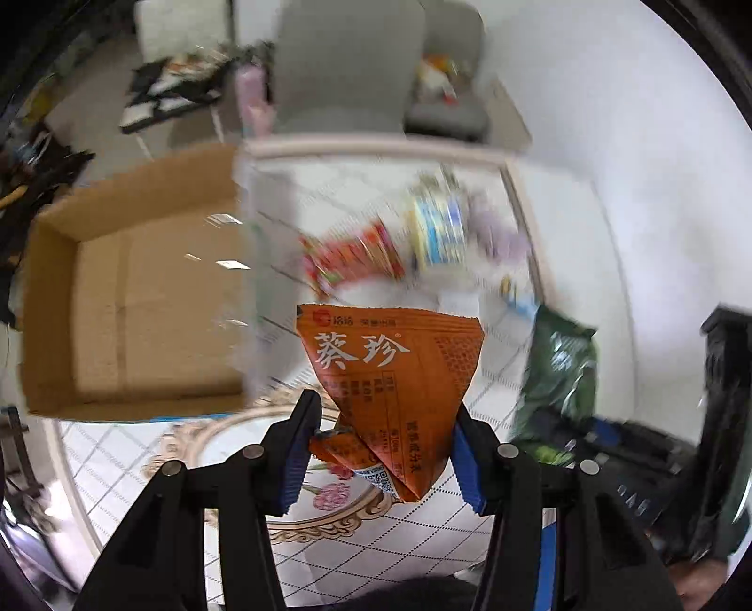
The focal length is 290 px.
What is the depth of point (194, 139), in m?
1.002
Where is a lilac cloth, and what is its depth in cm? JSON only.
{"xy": [498, 234], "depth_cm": 40.1}
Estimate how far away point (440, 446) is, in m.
0.096
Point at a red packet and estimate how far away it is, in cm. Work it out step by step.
Pixel: (352, 258)
Edge pixels: (305, 270), (395, 247)
Size in pixels = √((395 − 305)² + (270 − 247)²) = 93 px
Actual size ≈ 11.5 cm
Distance from the camera = focal length × actual size / size in pixels = 290 × 11.5 / 93 = 35.9 cm
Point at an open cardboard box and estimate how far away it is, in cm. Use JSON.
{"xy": [137, 301], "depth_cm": 27.0}
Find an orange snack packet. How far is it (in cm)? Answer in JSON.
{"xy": [395, 376], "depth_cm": 9.9}
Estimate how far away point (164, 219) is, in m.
0.283
